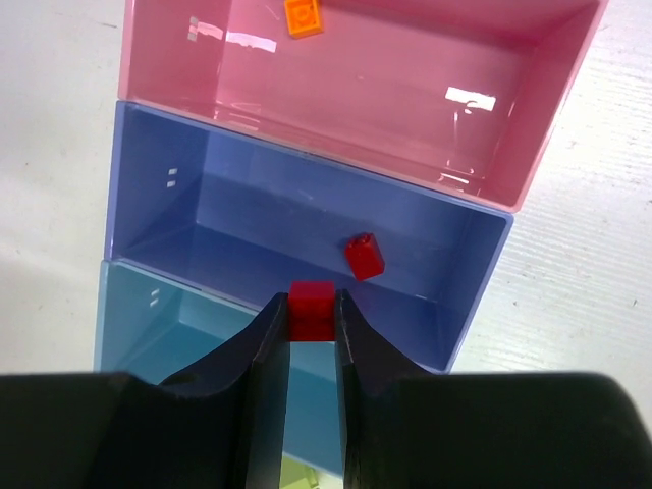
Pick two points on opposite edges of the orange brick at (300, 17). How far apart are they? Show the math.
Physical span ≈ 1.7 cm
Edge pixels: (287, 19), (320, 15)
Apparent span = sqrt((320 - 287)^2 + (19 - 15)^2) = 33 px
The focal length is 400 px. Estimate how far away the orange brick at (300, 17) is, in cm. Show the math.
Distance from the camera = focal length * physical span / apparent span = 400 * 1.7 / 33 = 20.6 cm
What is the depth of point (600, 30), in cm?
18.6
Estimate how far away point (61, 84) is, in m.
0.25
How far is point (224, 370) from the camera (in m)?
0.08
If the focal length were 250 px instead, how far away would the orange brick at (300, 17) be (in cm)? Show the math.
Distance from the camera = focal length * physical span / apparent span = 250 * 1.7 / 33 = 12.9 cm
